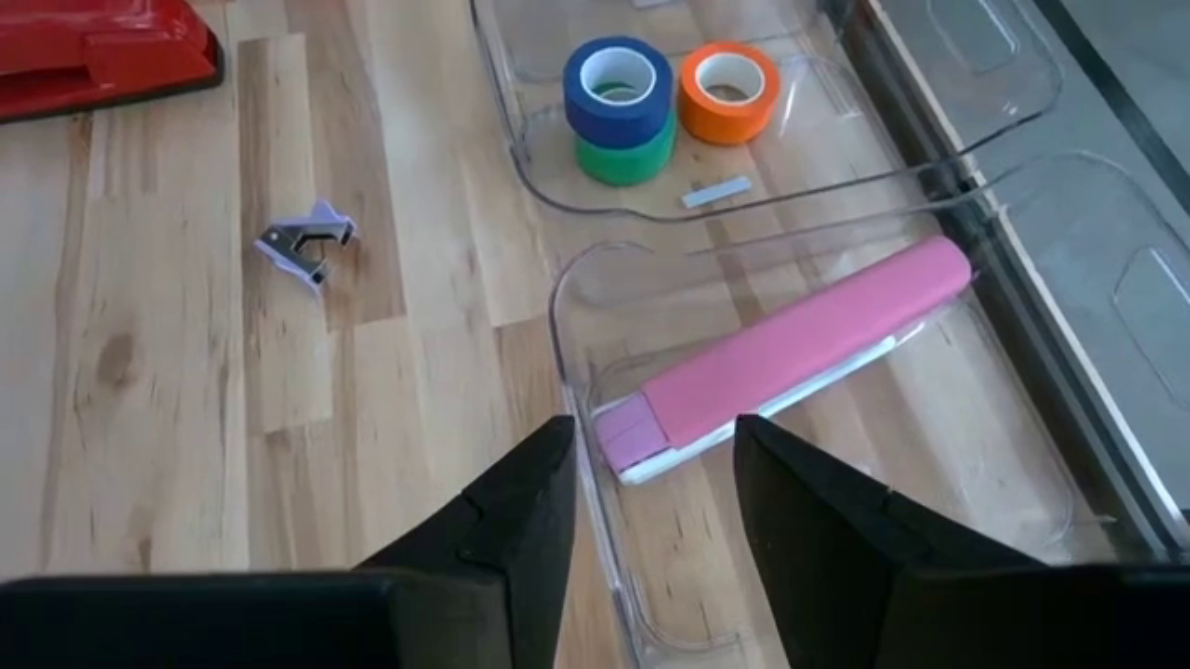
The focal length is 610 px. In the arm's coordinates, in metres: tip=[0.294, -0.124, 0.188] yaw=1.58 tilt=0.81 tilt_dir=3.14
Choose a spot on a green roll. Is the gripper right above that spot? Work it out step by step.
Green roll: at (614, 166)
Spot straight below the gripper: (623, 554)
Error right in the picture: about -0.004 m
Error up in the picture: about 0.213 m
Picture right, in the arm's axes = (cos(yaw), sin(yaw)) = (cos(1.58), sin(1.58)) = (-0.009, 1.000)
Picture up, in the arm's axes = (-sin(yaw), cos(yaw)) = (-1.000, -0.009)
Move = error right * picture right + error up * picture up = -0.004 * (-0.009, 1.000) + 0.213 * (-1.000, -0.009) = (-0.213, -0.006) m
New position = tip + move = (0.294, -0.124) + (-0.213, -0.006) = (0.081, -0.130) m
Length of the move = sqrt((-0.213)^2 + (-0.006)^2) = 0.213 m
Lined up (within 0.02 m)? 0.213 >= 0.02, so no
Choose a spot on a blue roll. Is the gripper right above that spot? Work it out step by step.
Blue roll: at (614, 64)
Spot straight below the gripper: (623, 554)
Error right in the picture: about -0.005 m
Error up in the picture: about 0.260 m
Picture right, in the arm's axes = (cos(yaw), sin(yaw)) = (cos(1.58), sin(1.58)) = (-0.009, 1.000)
Picture up, in the arm's axes = (-sin(yaw), cos(yaw)) = (-1.000, -0.009)
Move = error right * picture right + error up * picture up = -0.005 * (-0.009, 1.000) + 0.260 * (-1.000, -0.009) = (-0.260, -0.007) m
New position = tip + move = (0.294, -0.124) + (-0.260, -0.007) = (0.034, -0.131) m
Length of the move = sqrt((-0.260)^2 + (-0.007)^2) = 0.260 m
Lined up (within 0.02 m)? 0.260 >= 0.02, so no
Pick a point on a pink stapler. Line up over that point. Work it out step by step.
Pink stapler: at (783, 359)
Spot straight below the gripper: (623, 554)
Error right in the picture: about 0.065 m
Error up in the picture: about 0.070 m
Picture right, in the arm's axes = (cos(yaw), sin(yaw)) = (cos(1.58), sin(1.58)) = (-0.009, 1.000)
Picture up, in the arm's axes = (-sin(yaw), cos(yaw)) = (-1.000, -0.009)
Move = error right * picture right + error up * picture up = 0.065 * (-0.009, 1.000) + 0.070 * (-1.000, -0.009) = (-0.071, 0.064) m
New position = tip + move = (0.294, -0.124) + (-0.071, 0.064) = (0.223, -0.060) m
Length of the move = sqrt((-0.071)^2 + 0.064^2) = 0.096 m
Lined up to begin with (within 0.02 m)? 0.096 >= 0.02, so no
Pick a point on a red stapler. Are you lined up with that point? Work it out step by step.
Red stapler: at (93, 52)
Spot straight below the gripper: (623, 554)
Error right in the picture: about -0.311 m
Error up in the picture: about 0.272 m
Picture right, in the arm's axes = (cos(yaw), sin(yaw)) = (cos(1.58), sin(1.58)) = (-0.009, 1.000)
Picture up, in the arm's axes = (-sin(yaw), cos(yaw)) = (-1.000, -0.009)
Move = error right * picture right + error up * picture up = -0.311 * (-0.009, 1.000) + 0.272 * (-1.000, -0.009) = (-0.269, -0.313) m
New position = tip + move = (0.294, -0.124) + (-0.269, -0.313) = (0.025, -0.437) m
Length of the move = sqrt((-0.269)^2 + (-0.313)^2) = 0.413 m
Lined up (within 0.02 m)? 0.413 >= 0.02, so no
